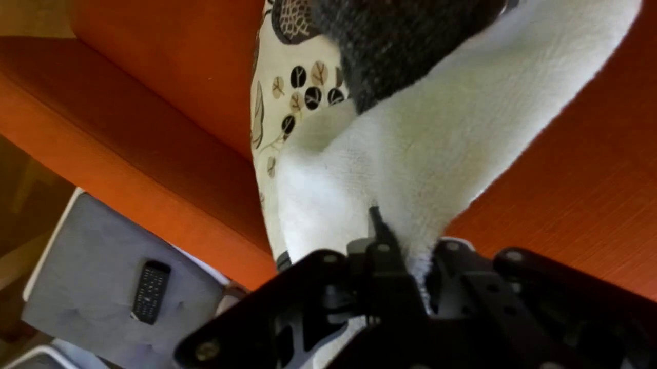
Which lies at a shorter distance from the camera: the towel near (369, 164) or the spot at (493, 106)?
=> The spot at (493, 106).
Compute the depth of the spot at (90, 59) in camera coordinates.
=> 64.0 cm.
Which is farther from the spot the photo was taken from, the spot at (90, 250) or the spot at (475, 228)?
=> The spot at (90, 250).
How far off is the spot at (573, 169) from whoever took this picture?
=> 30.9 cm.
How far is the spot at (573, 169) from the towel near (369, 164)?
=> 22.5 cm.
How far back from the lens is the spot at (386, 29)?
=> 17.7 cm.
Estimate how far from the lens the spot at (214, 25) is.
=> 62.6 cm.
